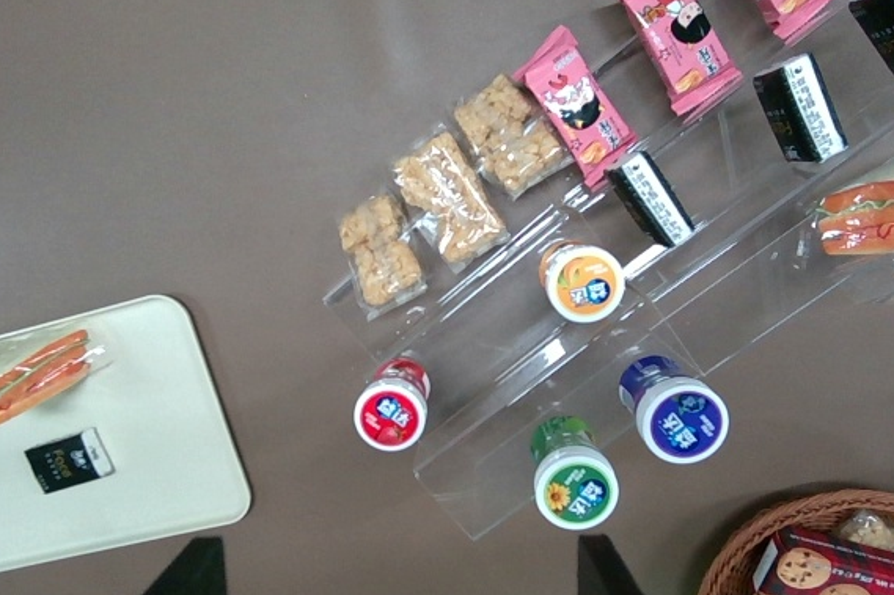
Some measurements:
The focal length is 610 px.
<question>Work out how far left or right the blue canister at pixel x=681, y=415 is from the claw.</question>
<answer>right 6.3 inches</answer>
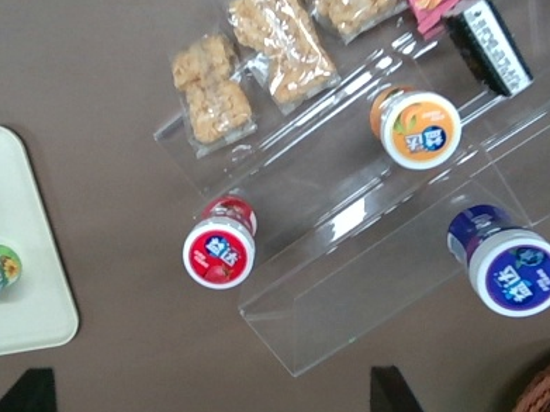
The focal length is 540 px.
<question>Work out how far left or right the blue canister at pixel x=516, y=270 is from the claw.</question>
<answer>right 6.9 inches</answer>
